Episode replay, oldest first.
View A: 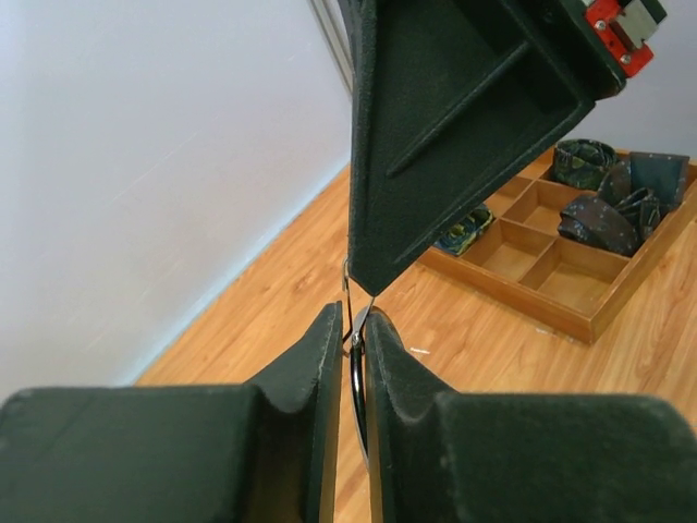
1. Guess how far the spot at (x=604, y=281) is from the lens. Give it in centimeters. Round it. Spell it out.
forty-nine centimetres
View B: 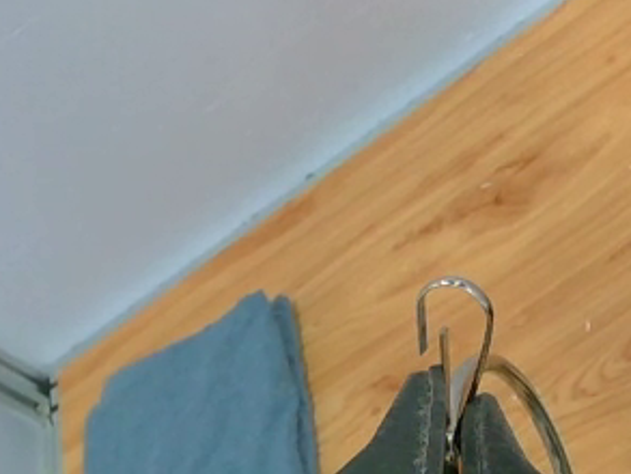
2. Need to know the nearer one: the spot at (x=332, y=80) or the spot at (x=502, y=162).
the spot at (x=502, y=162)
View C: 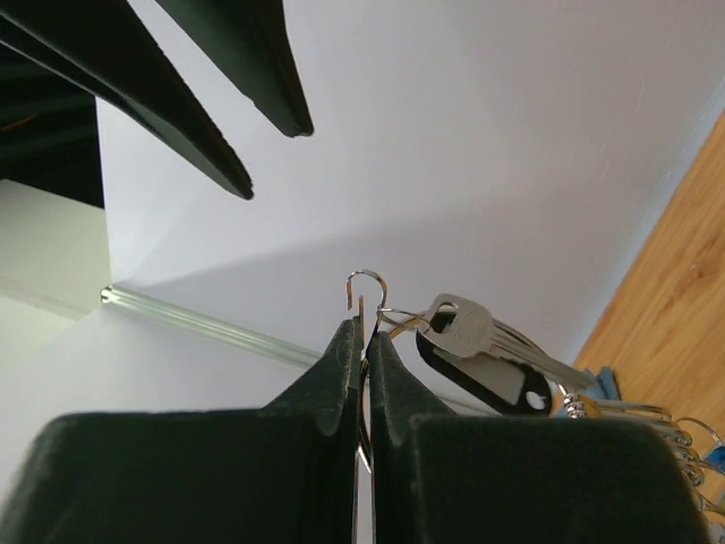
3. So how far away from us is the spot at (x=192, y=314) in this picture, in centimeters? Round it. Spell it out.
ninety-five centimetres
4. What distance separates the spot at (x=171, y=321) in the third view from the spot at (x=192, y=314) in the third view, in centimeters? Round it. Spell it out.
four centimetres
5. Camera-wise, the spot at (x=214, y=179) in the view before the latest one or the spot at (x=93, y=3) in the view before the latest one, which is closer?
the spot at (x=93, y=3) in the view before the latest one
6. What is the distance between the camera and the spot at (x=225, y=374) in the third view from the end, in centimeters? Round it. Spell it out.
sixty-four centimetres
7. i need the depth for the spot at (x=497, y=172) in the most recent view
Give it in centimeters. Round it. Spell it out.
sixty-seven centimetres
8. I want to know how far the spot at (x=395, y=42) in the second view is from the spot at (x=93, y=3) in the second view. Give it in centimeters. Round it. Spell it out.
twenty-four centimetres
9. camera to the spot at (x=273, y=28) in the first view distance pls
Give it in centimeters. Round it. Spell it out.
seventy-five centimetres
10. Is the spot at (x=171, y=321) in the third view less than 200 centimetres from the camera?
yep
